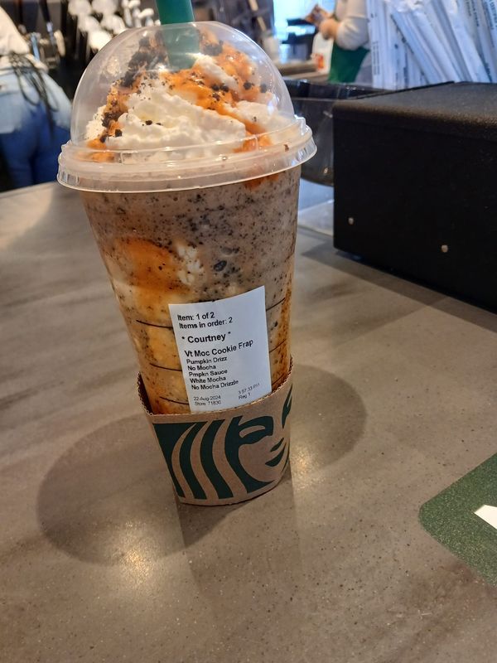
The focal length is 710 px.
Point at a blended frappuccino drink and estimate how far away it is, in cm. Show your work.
Pixel: (195, 205)
Endpoints: (168, 26), (221, 408)
Size in pixels = √((221 - 168)² + (408 - 26)²) = 386 px
Physical size ≈ 16.5 cm
Depth = focal length · physical size / size in pixels = 710 · 16.5 / 386 = 30.3 cm
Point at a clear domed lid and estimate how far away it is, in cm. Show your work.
Pixel: (180, 112)
Endpoints: (71, 124), (290, 102)
Size in pixels = √((290 - 71)² + (124 - 102)²) = 220 px
Physical size ≈ 9.3 cm
Depth = focal length · physical size / size in pixels = 710 · 9.3 / 220 = 30.0 cm
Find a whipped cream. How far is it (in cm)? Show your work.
Pixel: (185, 118)
Endpoints: (88, 124), (287, 118)
Size in pixels = √((287 - 88)² + (124 - 118)²) = 199 px
Physical size ≈ 8.2 cm
Depth = focal length · physical size / size in pixels = 710 · 8.2 / 199 = 29.3 cm
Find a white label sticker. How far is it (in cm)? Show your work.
Pixel: (224, 350)
Endpoints: (222, 299), (225, 408)
Size in pixels = √((225 - 222)² + (408 - 299)²) = 109 px
Physical size ≈ 4.9 cm
Depth = focal length · physical size / size in pixels = 710 · 4.9 / 109 = 31.9 cm
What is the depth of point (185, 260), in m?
0.301
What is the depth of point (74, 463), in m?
0.407
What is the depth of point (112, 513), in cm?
37.1
